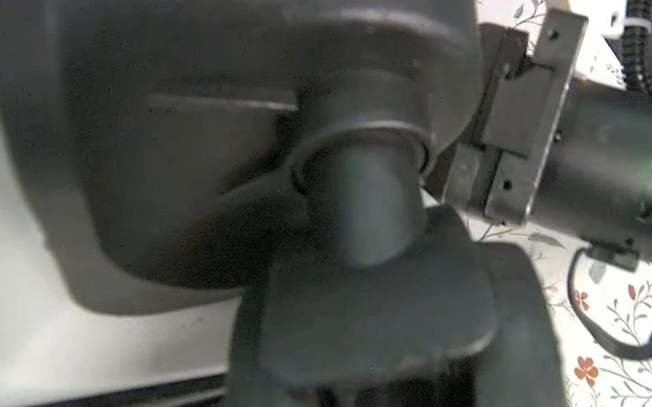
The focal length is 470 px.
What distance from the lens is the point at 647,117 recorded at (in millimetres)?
143

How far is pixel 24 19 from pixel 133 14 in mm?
10

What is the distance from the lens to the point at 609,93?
0.494ft

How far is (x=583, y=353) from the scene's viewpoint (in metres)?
0.297

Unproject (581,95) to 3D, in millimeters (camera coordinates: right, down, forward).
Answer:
(89, -35, 151)

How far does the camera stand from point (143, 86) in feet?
0.188

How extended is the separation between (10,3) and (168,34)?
0.048 feet

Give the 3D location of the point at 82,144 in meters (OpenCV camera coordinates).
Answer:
(-0.028, -0.006, 0.061)

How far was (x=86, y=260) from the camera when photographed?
74mm

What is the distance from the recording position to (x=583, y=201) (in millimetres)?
150

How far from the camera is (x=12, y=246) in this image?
72mm

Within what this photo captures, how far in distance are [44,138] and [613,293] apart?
37.0 cm

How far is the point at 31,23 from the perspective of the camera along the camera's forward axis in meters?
0.053

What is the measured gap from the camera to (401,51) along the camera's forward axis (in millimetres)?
59

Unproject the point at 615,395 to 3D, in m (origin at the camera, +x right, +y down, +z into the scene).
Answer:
(0.195, 0.122, 0.289)

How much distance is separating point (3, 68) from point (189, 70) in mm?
18

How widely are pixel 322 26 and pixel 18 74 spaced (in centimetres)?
3.2
